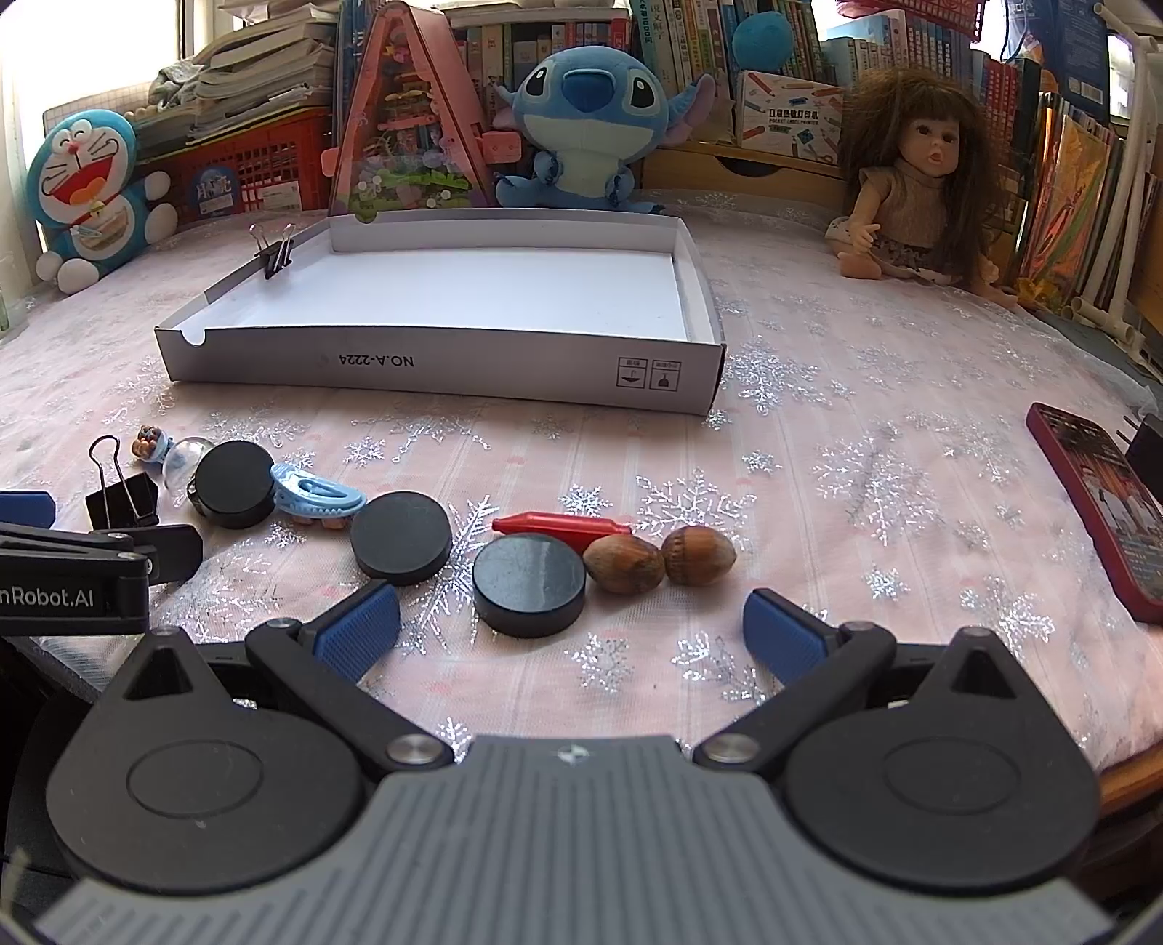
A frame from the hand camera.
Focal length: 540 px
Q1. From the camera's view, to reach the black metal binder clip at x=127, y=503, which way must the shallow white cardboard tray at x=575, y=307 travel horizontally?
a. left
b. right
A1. a

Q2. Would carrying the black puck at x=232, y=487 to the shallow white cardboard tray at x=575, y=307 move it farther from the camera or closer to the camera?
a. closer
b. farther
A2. b

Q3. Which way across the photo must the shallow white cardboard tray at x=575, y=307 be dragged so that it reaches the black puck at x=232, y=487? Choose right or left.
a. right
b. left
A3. b

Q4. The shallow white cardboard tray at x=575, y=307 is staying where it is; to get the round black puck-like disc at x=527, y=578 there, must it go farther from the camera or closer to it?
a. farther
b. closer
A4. a

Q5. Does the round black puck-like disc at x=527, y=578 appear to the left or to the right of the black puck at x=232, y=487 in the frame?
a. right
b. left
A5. a

